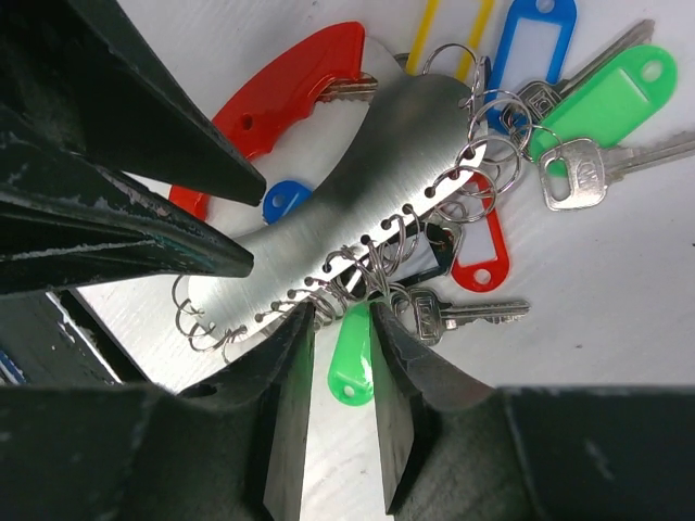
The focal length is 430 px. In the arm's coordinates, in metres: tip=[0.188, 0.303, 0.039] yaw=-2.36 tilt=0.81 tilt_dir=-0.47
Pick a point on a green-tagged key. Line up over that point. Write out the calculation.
Green-tagged key: at (350, 375)
Spot straight below the gripper: (362, 295)
Error right in the picture ≈ -0.007 m
Error up in the picture ≈ -0.037 m
Picture right, in the arm's axes = (cos(yaw), sin(yaw)) = (cos(-2.36), sin(-2.36)) = (-0.710, -0.704)
Picture up, in the arm's axes = (-sin(yaw), cos(yaw)) = (0.704, -0.710)
Move = error right · picture right + error up · picture up = -0.007 · (-0.710, -0.704) + (-0.037) · (0.704, -0.710) = (-0.021, 0.031) m
New position = tip + move = (0.188, 0.303) + (-0.021, 0.031) = (0.167, 0.334) m
Distance to move = √((-0.021)² + 0.031²) = 0.037 m
Lined up before the move (within 0.02 m)? 0.037 ≥ 0.02, so no
